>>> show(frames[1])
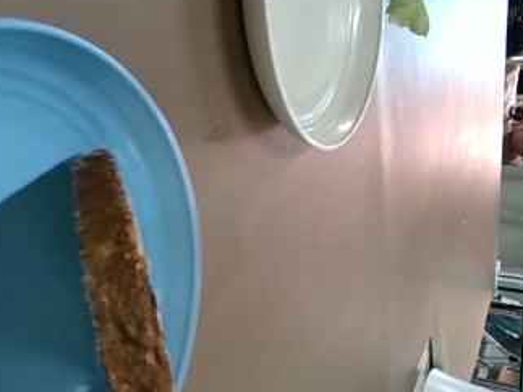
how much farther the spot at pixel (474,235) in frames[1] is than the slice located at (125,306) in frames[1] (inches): 41.6
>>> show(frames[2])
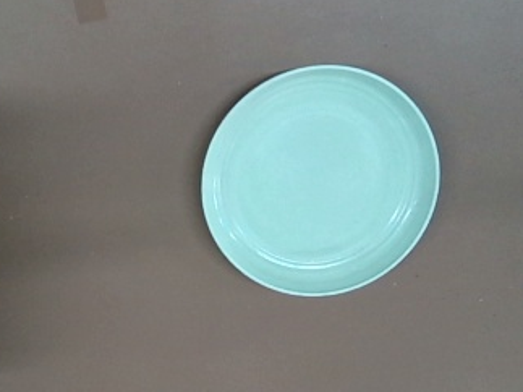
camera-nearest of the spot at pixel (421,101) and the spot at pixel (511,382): spot at pixel (421,101)
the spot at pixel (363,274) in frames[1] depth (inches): 24.0
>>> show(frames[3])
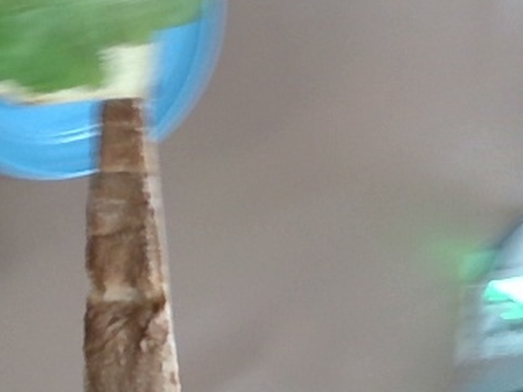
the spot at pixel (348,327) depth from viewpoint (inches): 28.5
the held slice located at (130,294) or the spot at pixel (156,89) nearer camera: held slice located at (130,294)
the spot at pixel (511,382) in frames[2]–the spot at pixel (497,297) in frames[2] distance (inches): 3.8
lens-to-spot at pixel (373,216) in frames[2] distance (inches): 22.2
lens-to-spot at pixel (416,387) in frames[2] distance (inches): 24.6
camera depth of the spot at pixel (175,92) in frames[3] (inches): 17.4
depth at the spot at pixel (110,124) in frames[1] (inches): 10.0
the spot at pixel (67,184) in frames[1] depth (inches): 9.4
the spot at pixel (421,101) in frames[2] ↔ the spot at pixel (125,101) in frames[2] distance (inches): 9.8
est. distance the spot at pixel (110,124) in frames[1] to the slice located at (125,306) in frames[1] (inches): 5.0
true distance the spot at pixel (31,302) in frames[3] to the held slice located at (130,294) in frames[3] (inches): 13.4
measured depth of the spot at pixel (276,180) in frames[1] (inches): 16.6
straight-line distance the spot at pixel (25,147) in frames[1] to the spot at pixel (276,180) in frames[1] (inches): 8.7
